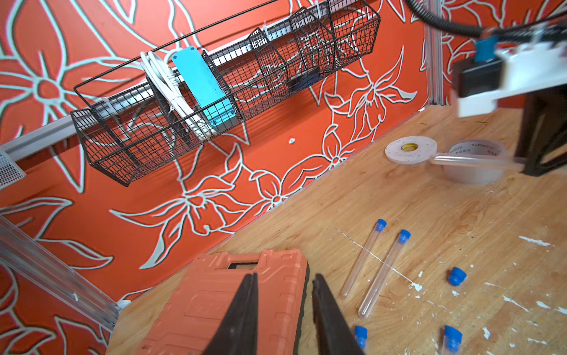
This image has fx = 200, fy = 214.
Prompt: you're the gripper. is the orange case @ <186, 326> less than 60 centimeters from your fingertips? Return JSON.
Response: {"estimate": true}

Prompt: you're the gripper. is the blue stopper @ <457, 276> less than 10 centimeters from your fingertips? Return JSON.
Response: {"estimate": false}

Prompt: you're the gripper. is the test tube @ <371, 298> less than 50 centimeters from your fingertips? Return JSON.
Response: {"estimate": true}

